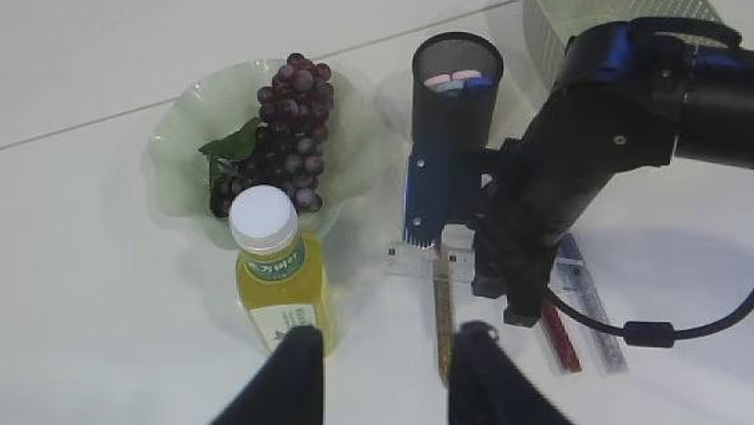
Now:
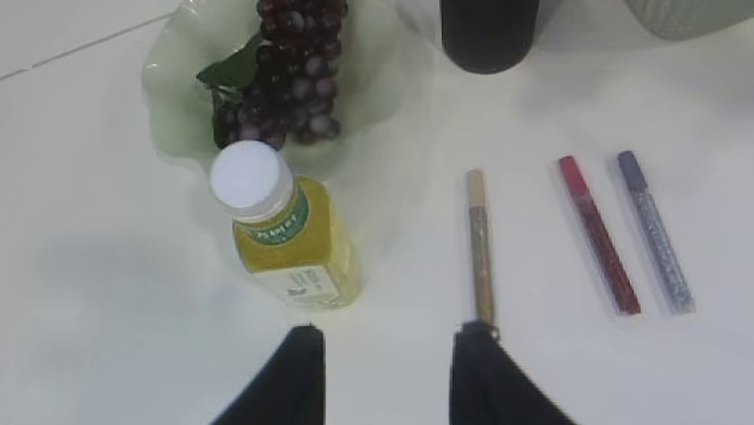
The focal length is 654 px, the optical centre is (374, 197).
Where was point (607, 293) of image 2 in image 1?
[553, 353]
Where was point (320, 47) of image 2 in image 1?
[310, 131]
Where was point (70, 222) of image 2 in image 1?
[64, 276]
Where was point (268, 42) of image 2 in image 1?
[266, 124]
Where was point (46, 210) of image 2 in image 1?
[41, 264]
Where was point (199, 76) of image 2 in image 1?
[201, 150]
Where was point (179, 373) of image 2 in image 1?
[160, 418]
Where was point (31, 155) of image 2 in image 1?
[31, 214]
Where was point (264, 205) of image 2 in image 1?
[274, 238]
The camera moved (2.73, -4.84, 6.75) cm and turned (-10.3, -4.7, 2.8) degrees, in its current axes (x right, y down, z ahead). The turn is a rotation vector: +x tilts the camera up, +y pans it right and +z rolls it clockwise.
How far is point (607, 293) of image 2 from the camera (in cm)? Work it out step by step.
In image 1: (553, 353)
Lens distortion: small
Corrected for the turn = (553, 353) rotated by (10.3, 4.7, -2.8) degrees = (612, 225)
Disparity in y = 225 − 293 = -68 px
Pixels from centre = 225 − 197 = 28 px
Depth = (focal length × move down − pixels from centre × move ahead) ÷ disparity = (654 × (-4.84) − 28 × 6.75) ÷ (-68) = (-3165.36 − 189) ÷ (-68) = -3354.36 ÷ (-68) = 49.3 cm
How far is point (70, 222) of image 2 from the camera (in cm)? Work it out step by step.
In image 1: (64, 276)
Lens distortion: small
Corrected for the turn = (64, 276) rotated by (10.3, 4.7, -2.8) degrees = (131, 170)
Disparity in x = 131 − 70 = 61 px
Pixels from centre = 131 − 374 = -243 px
Depth = (focal length × move right − pixels from centre × move ahead) ÷ disparity = (654 × 2.73 − (-243) × 6.75) ÷ 61 = (1785.42 − (-1640.25)) ÷ 61 = 3425.67 ÷ 61 = 56.2 cm
